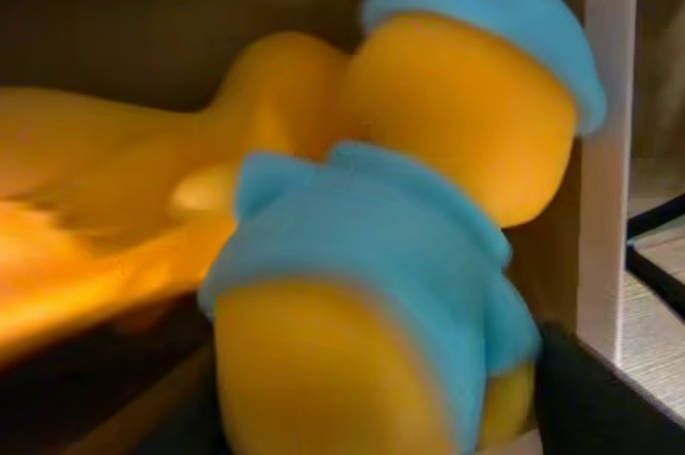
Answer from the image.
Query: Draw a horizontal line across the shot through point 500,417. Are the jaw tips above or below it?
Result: above
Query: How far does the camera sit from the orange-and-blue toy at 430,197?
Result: ~83 mm
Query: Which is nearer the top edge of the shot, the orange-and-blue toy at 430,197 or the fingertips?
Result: the orange-and-blue toy at 430,197
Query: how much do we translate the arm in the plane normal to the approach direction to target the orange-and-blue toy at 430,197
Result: 6 mm to the right, then 31 mm up
